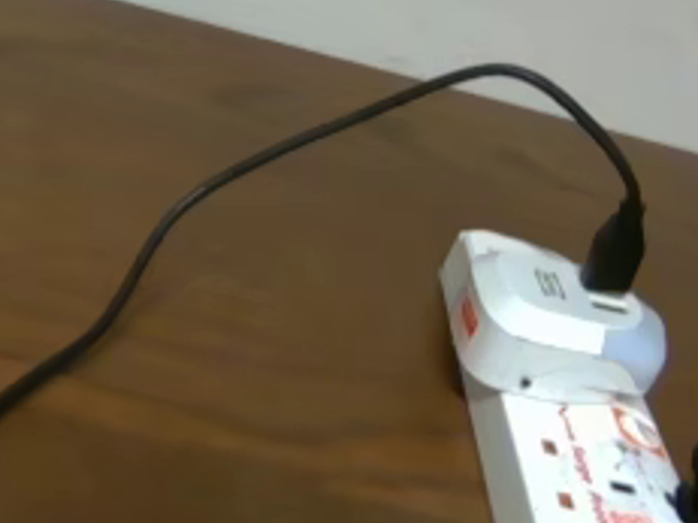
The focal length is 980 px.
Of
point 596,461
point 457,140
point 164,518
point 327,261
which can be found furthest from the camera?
point 457,140

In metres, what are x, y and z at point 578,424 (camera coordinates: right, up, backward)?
(0.074, -0.053, -0.353)

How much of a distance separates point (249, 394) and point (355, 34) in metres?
0.328

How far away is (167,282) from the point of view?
38.5 cm

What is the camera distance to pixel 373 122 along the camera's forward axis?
55.1 centimetres

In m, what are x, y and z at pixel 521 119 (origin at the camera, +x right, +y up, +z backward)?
(0.102, 0.087, -0.614)

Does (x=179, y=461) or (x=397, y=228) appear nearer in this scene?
(x=179, y=461)

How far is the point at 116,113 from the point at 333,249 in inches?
5.21

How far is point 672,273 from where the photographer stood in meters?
0.514

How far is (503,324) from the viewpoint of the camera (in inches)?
13.65

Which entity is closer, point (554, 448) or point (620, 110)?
point (554, 448)

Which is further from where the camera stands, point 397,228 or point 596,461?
point 397,228

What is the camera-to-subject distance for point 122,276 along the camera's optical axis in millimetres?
378

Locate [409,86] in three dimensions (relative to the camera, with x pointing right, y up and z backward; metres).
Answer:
(0.036, 0.108, -0.610)

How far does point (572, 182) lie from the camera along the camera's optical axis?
0.565 metres

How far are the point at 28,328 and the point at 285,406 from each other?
3.73 inches

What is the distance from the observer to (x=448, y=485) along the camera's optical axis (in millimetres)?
350

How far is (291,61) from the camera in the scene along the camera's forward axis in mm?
585

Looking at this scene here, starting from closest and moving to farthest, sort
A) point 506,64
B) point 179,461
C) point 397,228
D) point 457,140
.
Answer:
point 179,461 → point 397,228 → point 457,140 → point 506,64

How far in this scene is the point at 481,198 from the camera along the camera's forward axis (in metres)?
0.520

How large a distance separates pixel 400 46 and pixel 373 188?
0.545ft

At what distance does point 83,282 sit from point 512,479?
166 millimetres

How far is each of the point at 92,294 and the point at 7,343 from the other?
43 mm
